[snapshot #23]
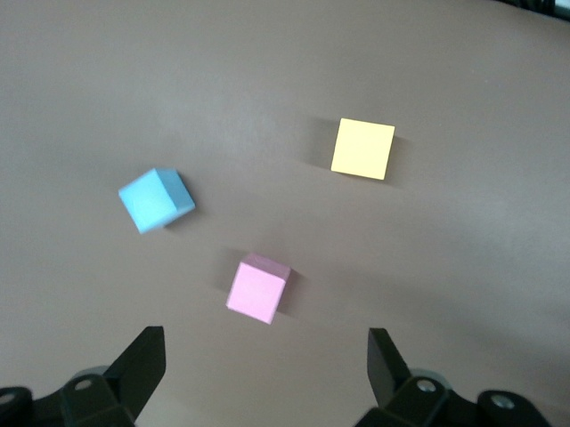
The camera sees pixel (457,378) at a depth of 474 millimeters.
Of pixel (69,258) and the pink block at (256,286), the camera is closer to the pink block at (256,286).
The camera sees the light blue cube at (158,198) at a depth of 434 millimeters.
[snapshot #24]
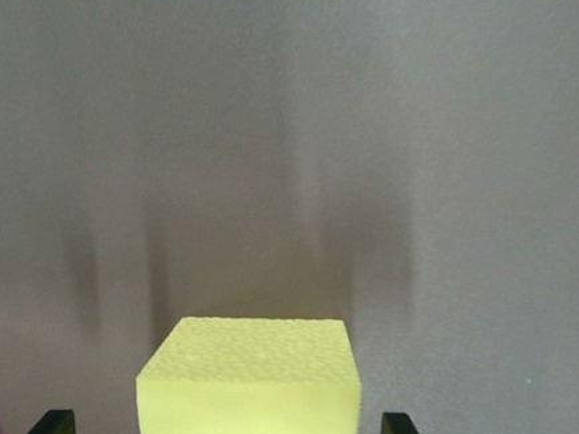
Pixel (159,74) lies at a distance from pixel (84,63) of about 28 millimeters.
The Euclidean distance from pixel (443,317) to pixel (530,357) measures 35 millimeters.
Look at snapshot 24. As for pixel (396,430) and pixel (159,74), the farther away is pixel (159,74).
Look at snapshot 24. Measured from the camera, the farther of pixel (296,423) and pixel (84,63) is pixel (84,63).
